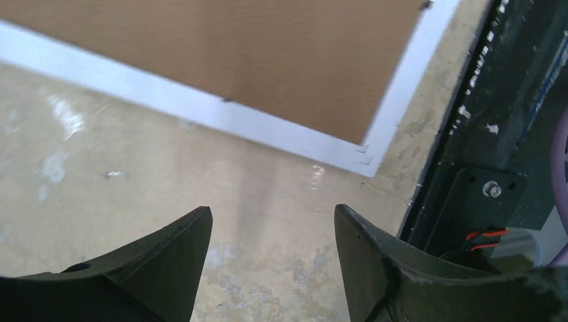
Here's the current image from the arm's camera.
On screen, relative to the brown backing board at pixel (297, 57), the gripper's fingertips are lower.
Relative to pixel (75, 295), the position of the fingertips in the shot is higher.
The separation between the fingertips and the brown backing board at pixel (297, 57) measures 9.4 cm.
